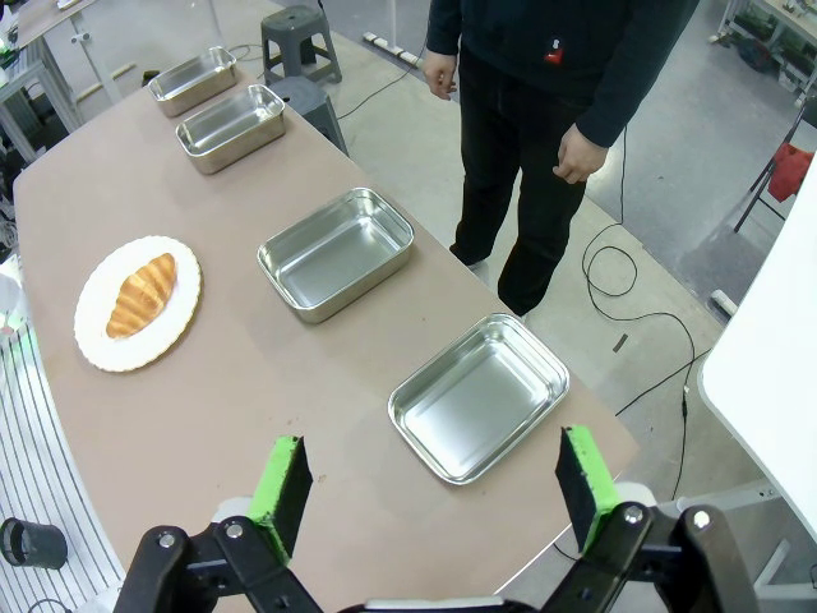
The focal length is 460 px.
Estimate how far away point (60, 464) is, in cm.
62.6
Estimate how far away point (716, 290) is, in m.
1.633
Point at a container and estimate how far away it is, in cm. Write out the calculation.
Position in the image: (480, 397)
Edge pixels: (415, 451), (543, 344)
Apparent size = sqrt((543 - 415)^2 + (451 - 344)^2) = 167 px
Actual size ≈ 18.8 cm
Distance from the camera = focal length * actual size / apparent size = 460 * 18.8 / 167 = 51.8 cm
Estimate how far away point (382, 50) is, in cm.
243.4
